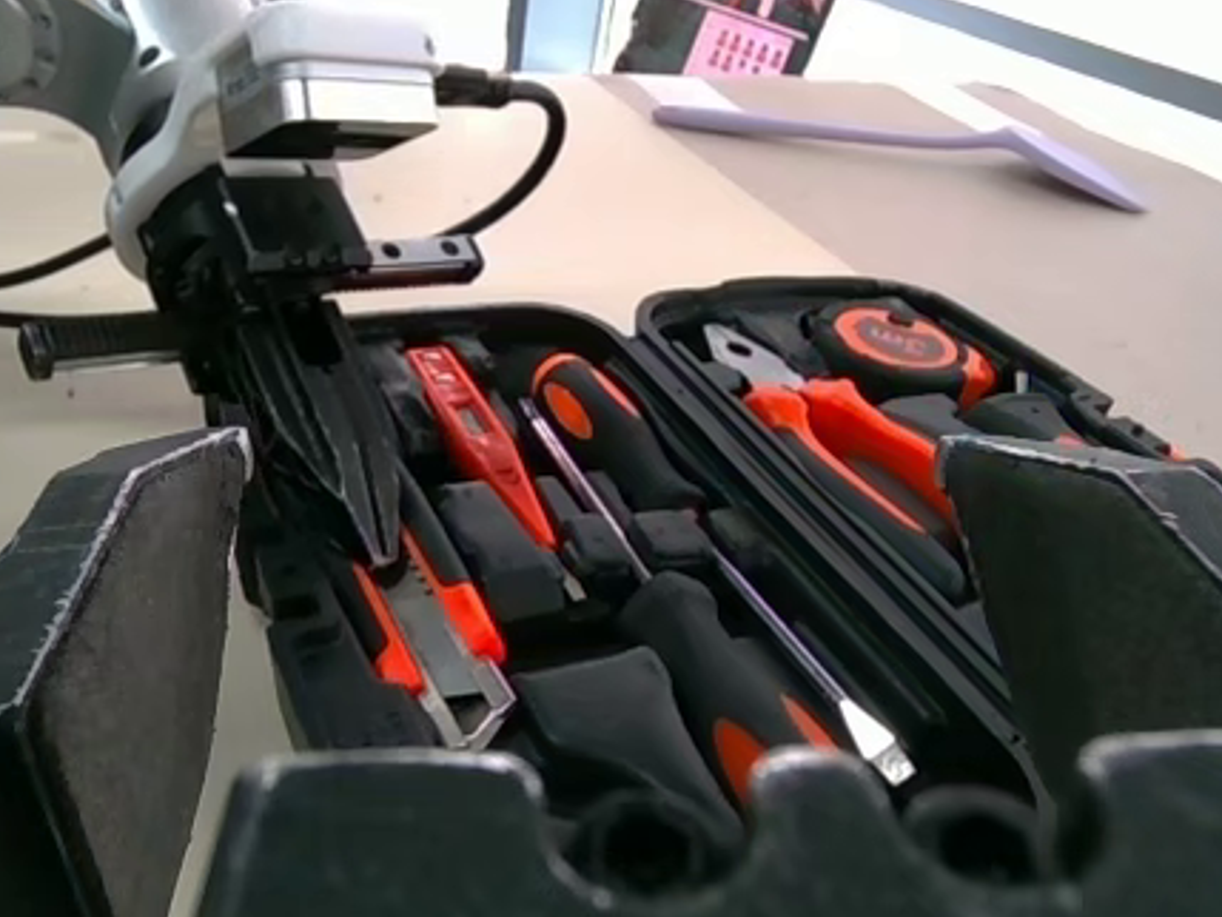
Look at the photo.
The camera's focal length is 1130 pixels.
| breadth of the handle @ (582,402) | 2.4 centimetres |
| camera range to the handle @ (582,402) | 35.0 centimetres |
